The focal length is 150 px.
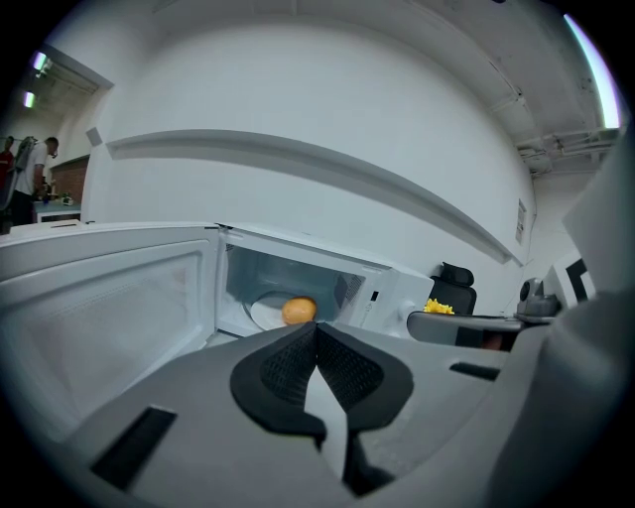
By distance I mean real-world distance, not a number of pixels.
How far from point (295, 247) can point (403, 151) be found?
99.9 centimetres

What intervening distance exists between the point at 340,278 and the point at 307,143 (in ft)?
2.496

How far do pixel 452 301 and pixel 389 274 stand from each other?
1.236 metres

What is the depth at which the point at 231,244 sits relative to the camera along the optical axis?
280 millimetres

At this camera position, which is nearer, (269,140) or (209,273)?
(209,273)

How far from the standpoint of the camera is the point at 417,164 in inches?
31.22

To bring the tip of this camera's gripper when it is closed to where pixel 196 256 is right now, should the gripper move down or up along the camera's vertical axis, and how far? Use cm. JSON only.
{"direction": "up", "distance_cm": 4.6}

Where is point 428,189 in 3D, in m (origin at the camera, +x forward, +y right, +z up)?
(0.832, 0.743, 0.423)

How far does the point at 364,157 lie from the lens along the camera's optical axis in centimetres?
76.8

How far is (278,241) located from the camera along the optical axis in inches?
10.22

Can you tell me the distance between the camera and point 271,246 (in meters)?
0.261

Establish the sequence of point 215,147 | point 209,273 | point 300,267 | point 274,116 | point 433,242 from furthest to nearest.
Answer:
point 433,242
point 215,147
point 274,116
point 300,267
point 209,273

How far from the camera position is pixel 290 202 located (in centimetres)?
93.3

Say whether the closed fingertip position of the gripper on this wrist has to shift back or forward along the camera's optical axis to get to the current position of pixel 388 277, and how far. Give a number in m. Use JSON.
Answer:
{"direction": "forward", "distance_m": 0.168}

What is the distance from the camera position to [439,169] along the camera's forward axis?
31.84 inches

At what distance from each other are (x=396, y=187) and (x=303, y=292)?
983mm

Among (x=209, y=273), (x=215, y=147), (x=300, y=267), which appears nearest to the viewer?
(x=209, y=273)

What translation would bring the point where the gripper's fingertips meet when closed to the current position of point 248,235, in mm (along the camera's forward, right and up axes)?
(145, -132, 82)

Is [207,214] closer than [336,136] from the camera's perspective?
No

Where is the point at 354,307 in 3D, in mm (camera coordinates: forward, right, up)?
(298, 78, -116)

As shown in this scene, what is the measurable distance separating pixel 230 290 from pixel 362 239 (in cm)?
87.4

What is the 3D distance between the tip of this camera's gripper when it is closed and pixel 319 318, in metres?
0.328

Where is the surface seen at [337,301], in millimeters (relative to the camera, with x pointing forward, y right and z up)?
(420, 59, -143)

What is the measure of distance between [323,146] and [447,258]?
138.4cm

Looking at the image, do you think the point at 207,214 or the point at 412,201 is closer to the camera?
the point at 207,214

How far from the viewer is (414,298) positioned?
261mm

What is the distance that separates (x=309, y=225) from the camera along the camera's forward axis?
38.22 inches
